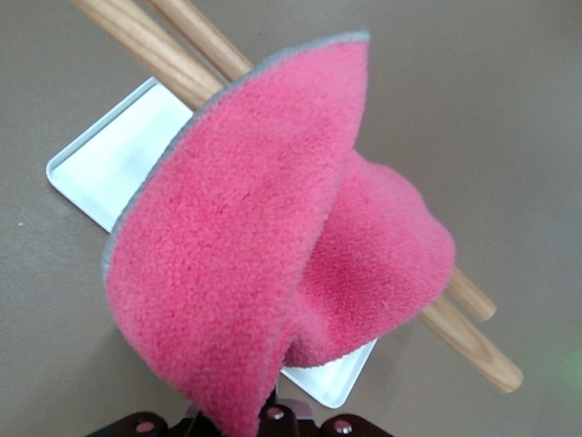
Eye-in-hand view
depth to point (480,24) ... 475mm
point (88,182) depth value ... 240mm
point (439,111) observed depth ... 404mm
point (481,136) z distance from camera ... 424mm
